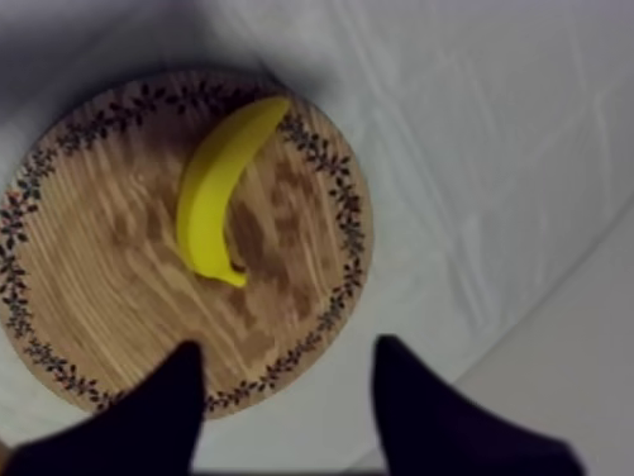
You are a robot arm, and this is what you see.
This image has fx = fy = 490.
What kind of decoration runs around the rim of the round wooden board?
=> A dark pattern of leaves and flowers runs around the rim.
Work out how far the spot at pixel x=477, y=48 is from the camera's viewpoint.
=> Approximately 385 millimeters.
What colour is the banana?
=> Bright yellow
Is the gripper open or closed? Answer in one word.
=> Open
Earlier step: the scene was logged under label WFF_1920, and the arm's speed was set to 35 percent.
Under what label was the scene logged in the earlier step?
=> WFF_1920
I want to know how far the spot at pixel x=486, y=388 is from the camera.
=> Roughly 561 millimeters from the viewpoint.
